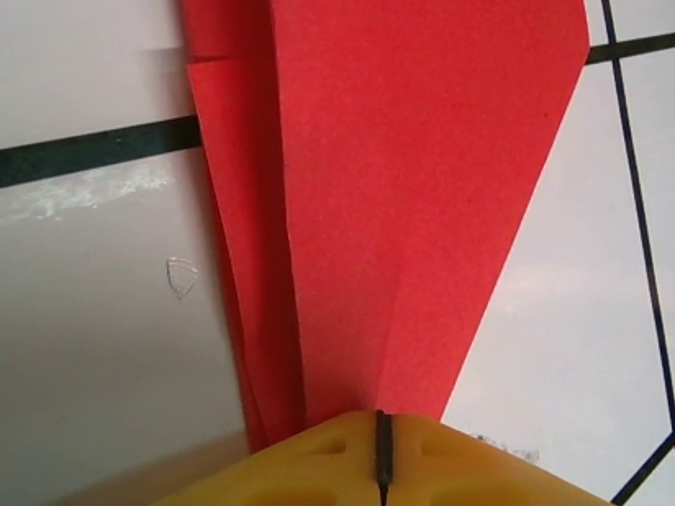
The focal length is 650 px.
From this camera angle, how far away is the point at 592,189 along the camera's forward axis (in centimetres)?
14.2

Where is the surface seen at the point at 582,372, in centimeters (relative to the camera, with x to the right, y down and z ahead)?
(5.3, 2.6, 13.9)

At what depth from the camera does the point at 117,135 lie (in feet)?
0.253

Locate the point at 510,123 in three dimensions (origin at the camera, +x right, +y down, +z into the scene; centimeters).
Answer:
(3.3, -2.4, 11.9)

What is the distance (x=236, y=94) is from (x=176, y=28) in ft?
0.036

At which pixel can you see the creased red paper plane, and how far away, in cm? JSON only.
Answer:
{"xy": [394, 141], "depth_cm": 9.9}

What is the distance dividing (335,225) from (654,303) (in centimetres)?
10.7

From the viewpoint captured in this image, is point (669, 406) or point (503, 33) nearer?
point (503, 33)

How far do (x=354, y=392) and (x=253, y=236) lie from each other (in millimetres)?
28

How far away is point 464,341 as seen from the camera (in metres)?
0.113

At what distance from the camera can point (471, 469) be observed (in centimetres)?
7.5

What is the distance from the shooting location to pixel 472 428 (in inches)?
4.61

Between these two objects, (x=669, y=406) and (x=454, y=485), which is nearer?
(x=454, y=485)

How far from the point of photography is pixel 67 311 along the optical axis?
0.074 m

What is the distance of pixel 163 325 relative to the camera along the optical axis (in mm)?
81

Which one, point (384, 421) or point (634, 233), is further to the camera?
point (634, 233)

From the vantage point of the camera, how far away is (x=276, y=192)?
0.087 meters

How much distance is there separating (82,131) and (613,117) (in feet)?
0.397
